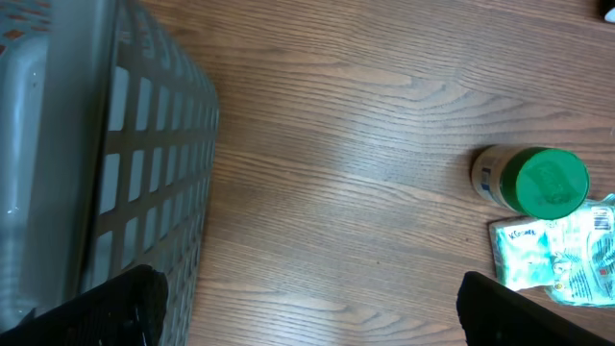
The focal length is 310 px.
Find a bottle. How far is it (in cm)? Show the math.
Pixel: (532, 178)
Endpoints: (527, 215), (533, 147)
Apparent span = sqrt((533 - 527)**2 + (215 - 147)**2) = 68 px
Physical span ~ 6.3 cm
Distance = focal length * physical span / apparent span = 310 * 6.3 / 68 = 28.7 cm
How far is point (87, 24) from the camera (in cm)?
9.7
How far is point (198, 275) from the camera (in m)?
0.393
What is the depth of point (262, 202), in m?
0.378
